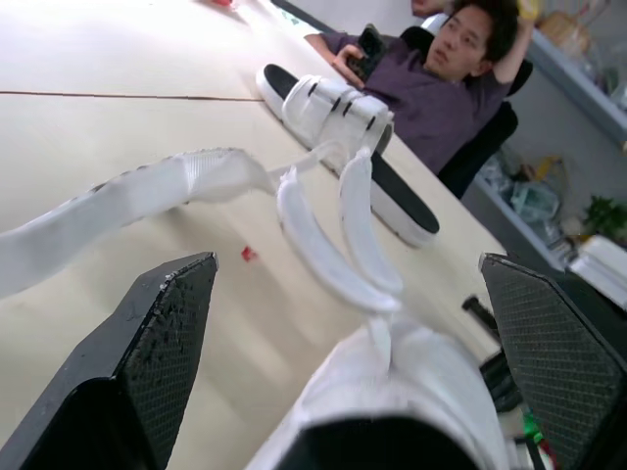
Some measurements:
### Which is closest to the camera between the person at (432, 70) and the point at (525, 385)?
the point at (525, 385)

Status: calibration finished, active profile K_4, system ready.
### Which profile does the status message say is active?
K_4

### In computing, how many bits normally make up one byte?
Eight bits

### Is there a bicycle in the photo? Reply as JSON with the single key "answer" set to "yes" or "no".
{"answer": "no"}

### Find the distance between the point at (120, 340) and the camera. Measure in meters.
approximately 0.062 m

### camera to the point at (572, 444) distance pls
Measure in meters.
approximately 0.066 m

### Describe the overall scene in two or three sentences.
Two black textured gripper fingers reach over a pale tabletop holding a white shoe with a dark insole area, white strap-like pieces and another white item with a dark opening. Behind the table, a dark-haired person in a purple shirt leans back with one arm raised. Shelves with assorted items line the wall on the right.

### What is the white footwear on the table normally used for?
Wearing on the foot

